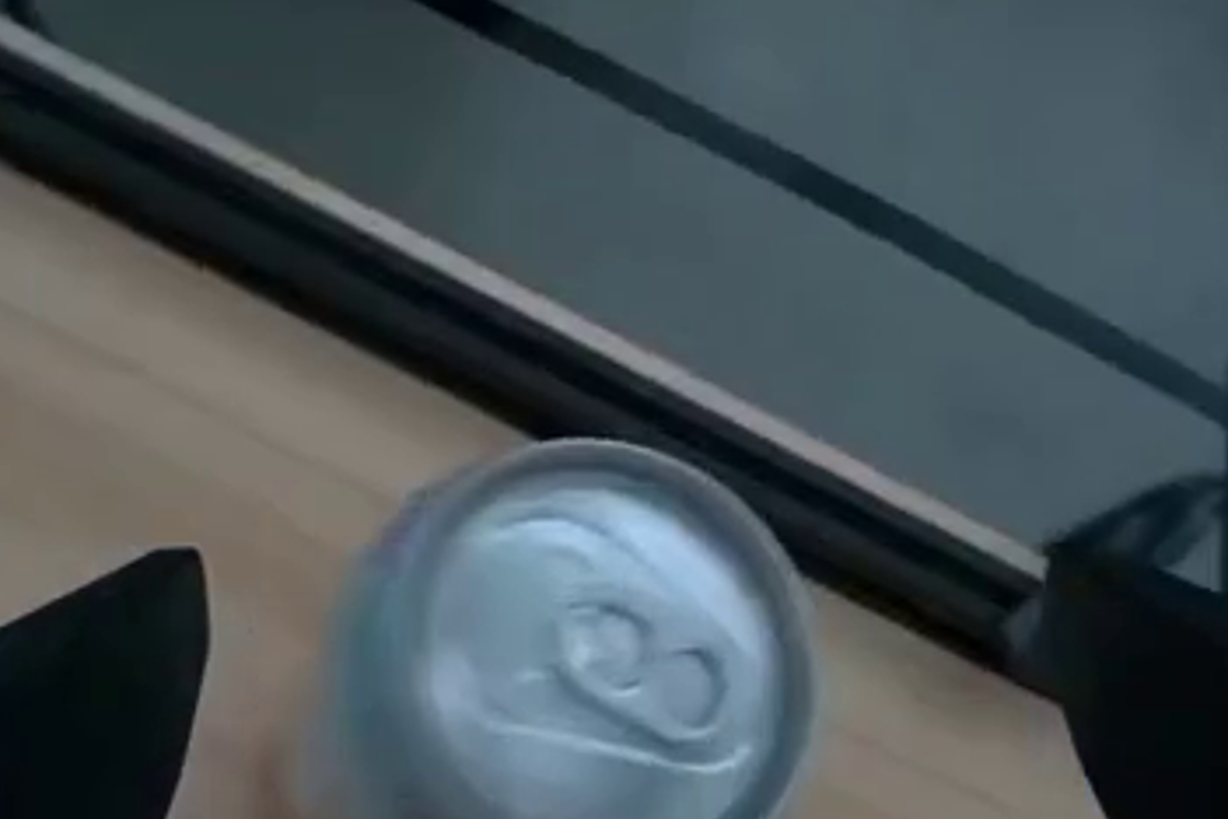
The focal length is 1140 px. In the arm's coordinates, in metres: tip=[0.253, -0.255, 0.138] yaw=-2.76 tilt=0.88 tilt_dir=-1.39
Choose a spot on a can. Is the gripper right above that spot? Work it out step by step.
Can: at (540, 775)
Going straight down, the gripper lands at: (535, 666)
Error right in the image ≈ 0.001 m
Error up in the image ≈ -0.012 m
Image right, in the arm's axes = (cos(yaw), sin(yaw)) = (cos(-2.76), sin(-2.76)) = (-0.928, -0.372)
Image up, in the arm's axes = (-sin(yaw), cos(yaw)) = (0.372, -0.928)
Move = error right × image right + error up × image up = 0.001 × (-0.928, -0.372) + (-0.012) × (0.372, -0.928) = (-0.005, 0.011) m
Goal = tip + move = (0.253, -0.255) + (-0.005, 0.011) = (0.248, -0.244) m
Length of the move = √((-0.005)² + 0.011²) = 0.012 m
Lined up (within 0.02 m)? 0.012 < 0.02, so yes
